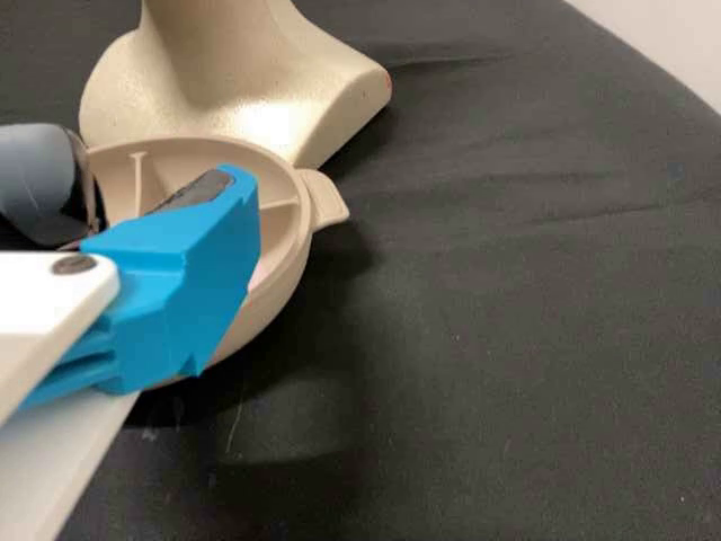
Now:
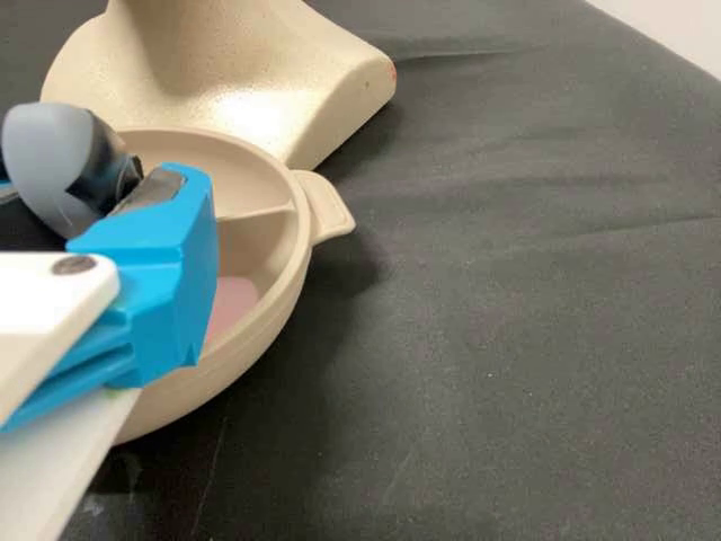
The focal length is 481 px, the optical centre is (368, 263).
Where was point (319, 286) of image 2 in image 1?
[322, 268]
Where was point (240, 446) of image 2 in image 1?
[259, 391]
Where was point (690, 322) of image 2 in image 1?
[628, 295]
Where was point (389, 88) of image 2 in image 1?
[384, 96]
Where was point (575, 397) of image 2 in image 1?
[526, 354]
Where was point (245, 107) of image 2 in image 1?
[258, 117]
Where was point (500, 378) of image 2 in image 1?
[467, 339]
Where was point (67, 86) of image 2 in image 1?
[103, 98]
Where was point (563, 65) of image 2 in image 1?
[546, 69]
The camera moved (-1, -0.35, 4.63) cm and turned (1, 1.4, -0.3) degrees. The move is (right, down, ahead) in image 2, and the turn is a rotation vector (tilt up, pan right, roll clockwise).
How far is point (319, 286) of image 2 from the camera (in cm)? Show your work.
Match in image 1: (322, 268)
Lens distortion: small
Corrected for the turn = (322, 268) rotated by (-1, -1.4, 0.3) degrees = (310, 276)
Parallax in y = 276 - 286 = -10 px
Pixels from centre = 276 - 263 = 13 px
Depth = (focal length · move down - pixels from centre · move ahead) / parallax = (481 · (-0.35) - 13 · 4.63) / (-10) = (-168.35 - 60.19) / (-10) = -228.54 / (-10) = 22.9 cm
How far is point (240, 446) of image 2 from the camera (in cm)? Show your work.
Match in image 1: (259, 391)
Lens distortion: small
Corrected for the turn = (259, 391) rotated by (-1, -1.4, 0.3) degrees = (245, 400)
Parallax in y = 400 - 446 = -46 px
Pixels from centre = 400 - 263 = 137 px
Depth = (focal length · move down - pixels from centre · move ahead) / parallax = (481 · (-0.35) - 137 · 4.63) / (-46) = (-168.35 - 634.31) / (-46) = -802.66 / (-46) = 17.4 cm
